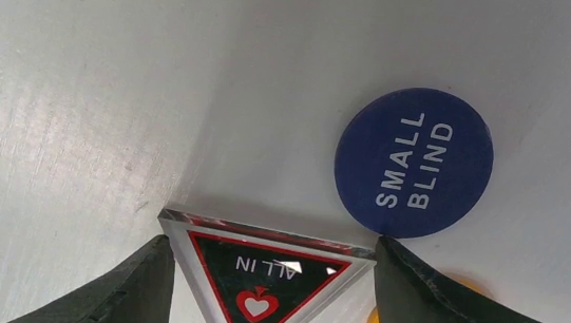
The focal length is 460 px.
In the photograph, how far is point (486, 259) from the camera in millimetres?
152

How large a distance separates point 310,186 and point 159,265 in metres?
0.05

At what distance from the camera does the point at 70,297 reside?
0.297 ft

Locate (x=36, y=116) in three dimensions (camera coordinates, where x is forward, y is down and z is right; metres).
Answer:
(0.136, -0.013, -0.074)

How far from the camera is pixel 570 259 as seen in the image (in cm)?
15.3

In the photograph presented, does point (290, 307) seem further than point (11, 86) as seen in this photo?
Yes

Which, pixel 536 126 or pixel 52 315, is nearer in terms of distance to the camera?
pixel 52 315

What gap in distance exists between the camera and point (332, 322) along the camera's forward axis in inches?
6.31

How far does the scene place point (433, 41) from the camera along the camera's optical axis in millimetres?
130

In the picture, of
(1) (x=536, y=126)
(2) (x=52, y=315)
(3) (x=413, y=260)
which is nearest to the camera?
(2) (x=52, y=315)

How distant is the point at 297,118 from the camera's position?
0.14 metres

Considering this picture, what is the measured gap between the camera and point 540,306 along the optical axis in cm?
15.9

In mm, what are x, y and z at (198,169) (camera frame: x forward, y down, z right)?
(141, 3, -27)

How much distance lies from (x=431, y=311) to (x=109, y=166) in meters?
0.10

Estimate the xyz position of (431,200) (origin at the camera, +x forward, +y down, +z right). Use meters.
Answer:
(0.142, 0.012, 0.045)

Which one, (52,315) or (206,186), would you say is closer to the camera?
(52,315)

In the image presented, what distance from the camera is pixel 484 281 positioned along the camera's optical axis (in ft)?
0.51

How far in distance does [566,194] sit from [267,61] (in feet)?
0.34

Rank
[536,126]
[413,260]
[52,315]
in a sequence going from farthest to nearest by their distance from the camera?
[536,126]
[413,260]
[52,315]

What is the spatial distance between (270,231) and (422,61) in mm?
69

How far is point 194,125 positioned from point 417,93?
66mm

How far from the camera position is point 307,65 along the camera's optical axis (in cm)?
13.2
